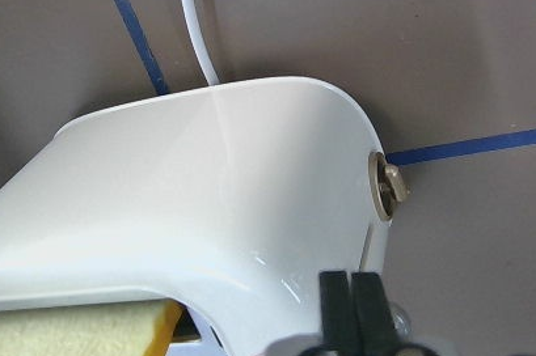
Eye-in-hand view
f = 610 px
How far ahead along the tool axis is the small knob at pixel (393,181) from the TCP? Give it in centimetres.
=> Roughly 18.3 cm.
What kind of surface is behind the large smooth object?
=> A plain grey-brown surface with blue lines.
Horizontal alignment with the small knob at pixel (393,181) requires moving which way, left or right?
=> Right.
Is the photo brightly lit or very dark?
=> Fairly well lit, with soft shadows.
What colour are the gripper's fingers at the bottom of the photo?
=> The gripper's fingers are black.
